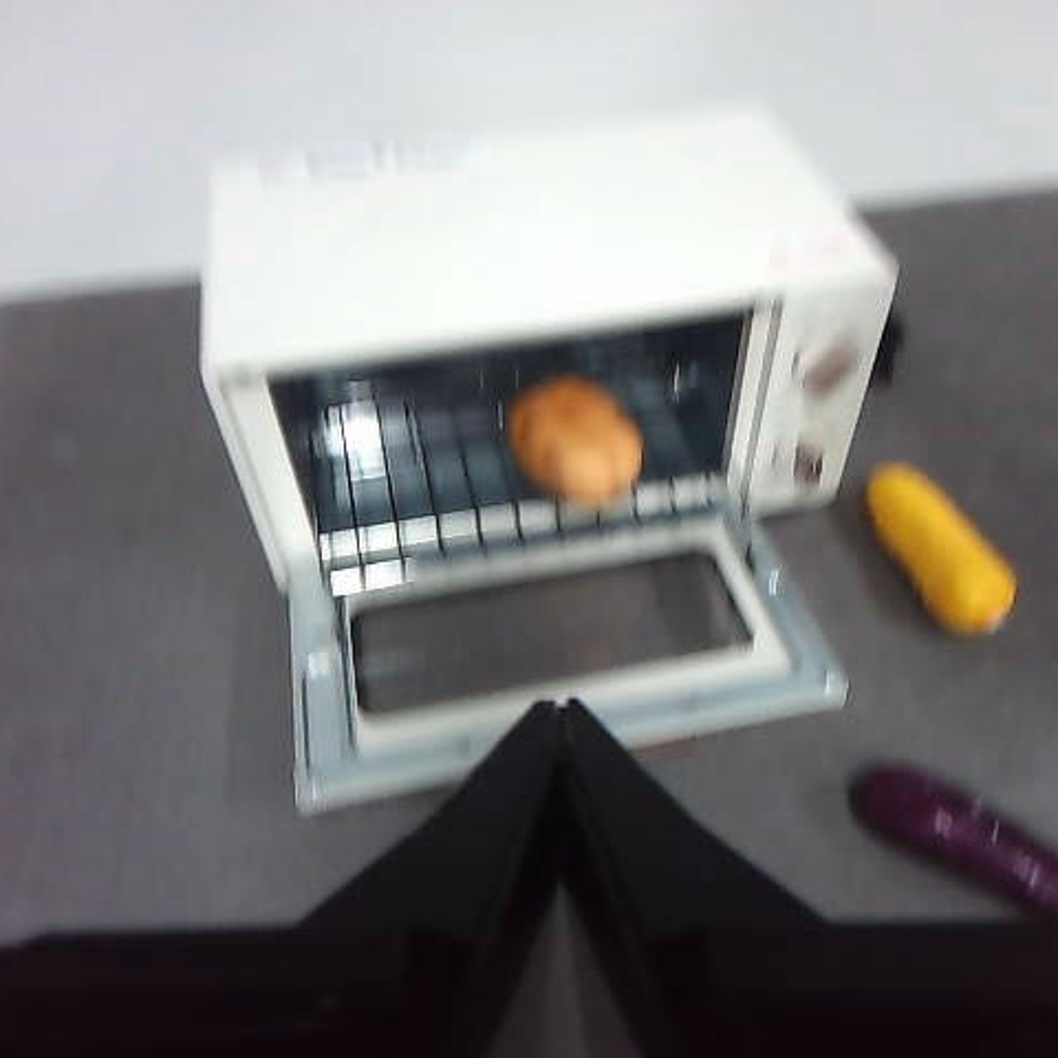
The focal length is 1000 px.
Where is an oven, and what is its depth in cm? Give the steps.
Location: (516, 232)
Edge pixels: (243, 494), (872, 369)
Apparent size = √((872 - 243)² + (494 - 369)²) = 641 px
Actual size ≈ 35.7 cm
Distance = focal length · actual size / apparent size = 1000 · 35.7 / 641 = 55.7 cm
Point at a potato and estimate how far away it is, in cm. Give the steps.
Location: (576, 437)
Edge pixels: (527, 388), (622, 497)
Apparent size = √((622 - 527)² + (497 - 388)²) = 145 px
Actual size ≈ 8.5 cm
Distance = focal length · actual size / apparent size = 1000 · 8.5 / 145 = 58.6 cm
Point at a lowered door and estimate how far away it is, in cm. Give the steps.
Location: (554, 660)
Edge pixels: (295, 691), (797, 594)
Apparent size = √((797 - 295)² + (691 - 594)²) = 511 px
Actual size ≈ 29.1 cm
Distance = focal length · actual size / apparent size = 1000 · 29.1 / 511 = 56.9 cm
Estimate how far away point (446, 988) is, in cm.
6.6
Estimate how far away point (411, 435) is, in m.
0.686
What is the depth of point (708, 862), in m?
0.088
